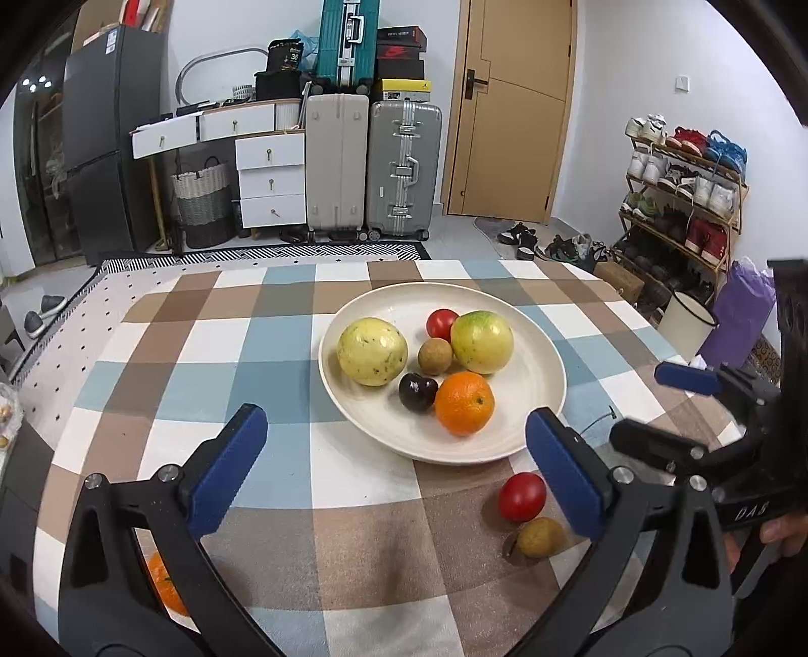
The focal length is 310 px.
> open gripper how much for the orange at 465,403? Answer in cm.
Roughly 4.9 cm.
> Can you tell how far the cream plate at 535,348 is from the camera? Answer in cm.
Approximately 31.3 cm.
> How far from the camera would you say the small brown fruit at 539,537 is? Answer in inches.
I'd estimate 5.8 in.
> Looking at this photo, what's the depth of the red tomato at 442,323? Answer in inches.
It's 12.4 in away.
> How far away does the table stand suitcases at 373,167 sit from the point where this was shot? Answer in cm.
The table stand suitcases at 373,167 sits about 164.3 cm away.
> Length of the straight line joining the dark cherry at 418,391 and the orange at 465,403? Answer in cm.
Somewhere around 4.1 cm.
